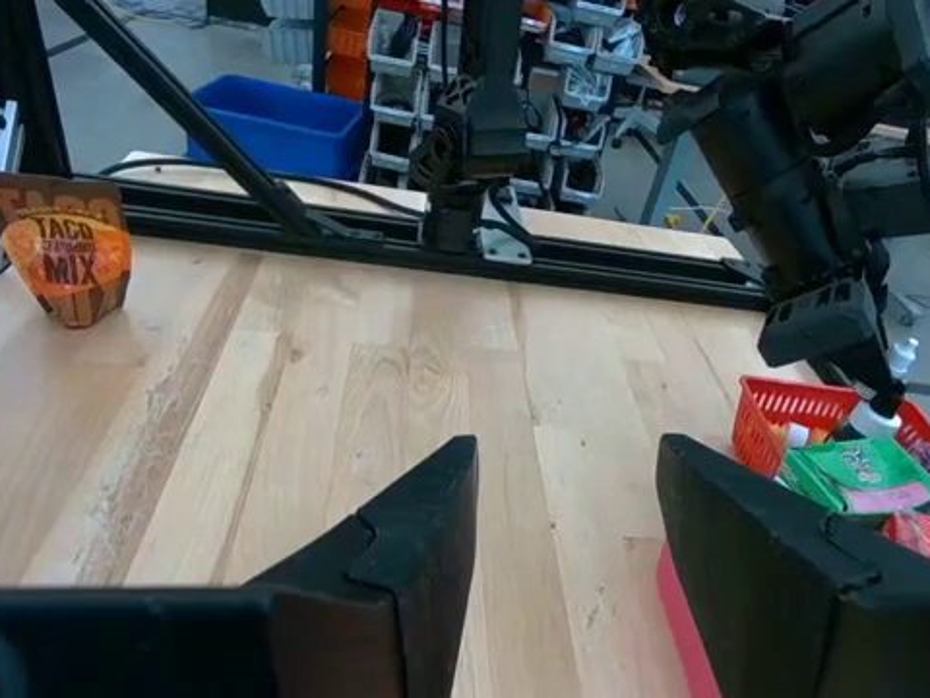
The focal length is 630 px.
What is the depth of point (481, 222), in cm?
65.1
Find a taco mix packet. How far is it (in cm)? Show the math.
Location: (66, 253)
Opposite edges: (38, 175), (108, 315)
Span in pixels = √((108 − 38)² + (315 − 175)²) = 157 px
True span ≈ 11.0 cm
Distance from the camera = focal length × true span / span in pixels = 630 × 11.0 / 157 = 44.1 cm
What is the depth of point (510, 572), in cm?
36.6
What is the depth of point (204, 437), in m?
0.400
